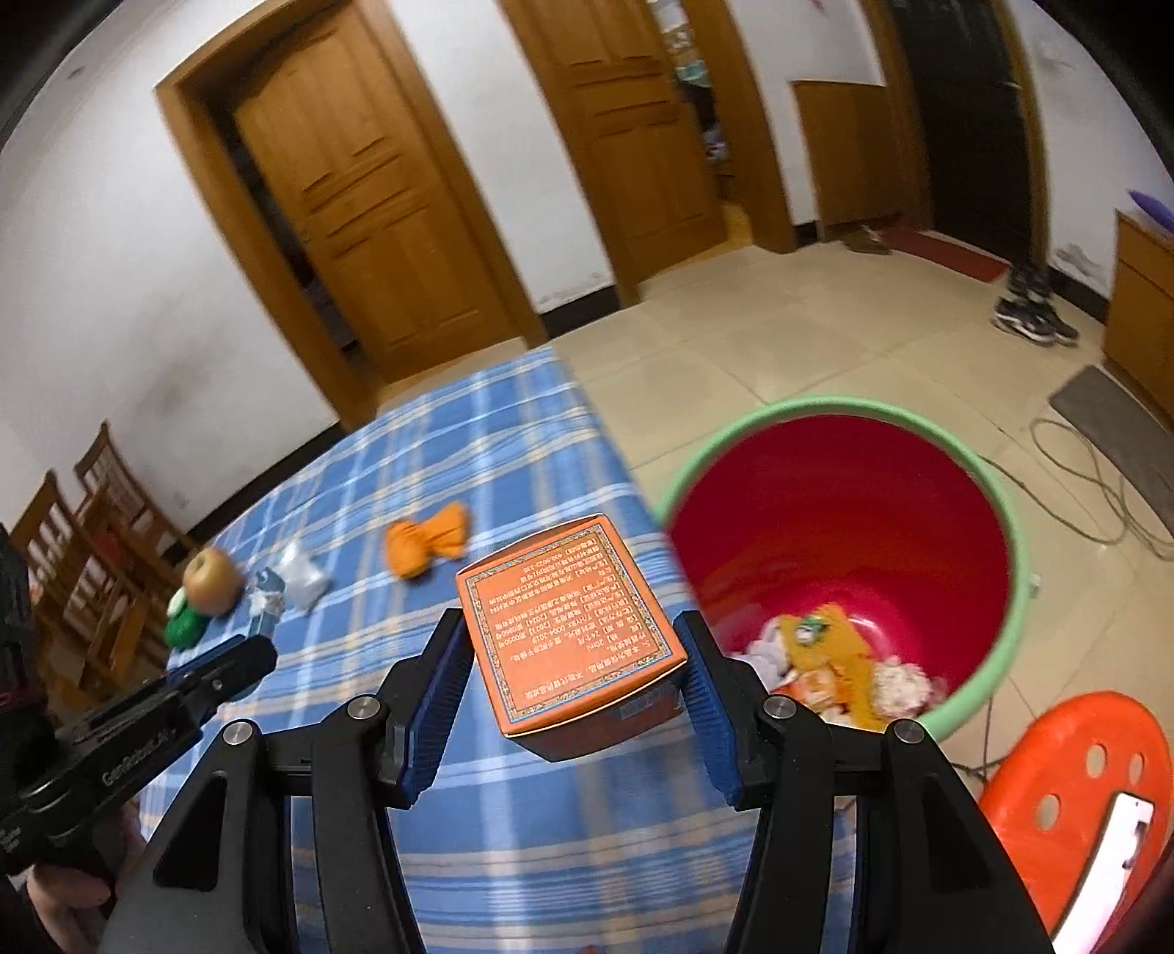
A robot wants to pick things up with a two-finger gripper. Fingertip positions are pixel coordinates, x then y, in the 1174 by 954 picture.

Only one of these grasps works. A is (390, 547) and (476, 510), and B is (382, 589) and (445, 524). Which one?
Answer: A

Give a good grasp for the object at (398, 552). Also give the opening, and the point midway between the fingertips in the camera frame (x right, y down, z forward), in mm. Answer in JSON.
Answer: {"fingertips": [[380, 567], [482, 512]], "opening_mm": 88, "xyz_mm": [-104, 27, 307]}

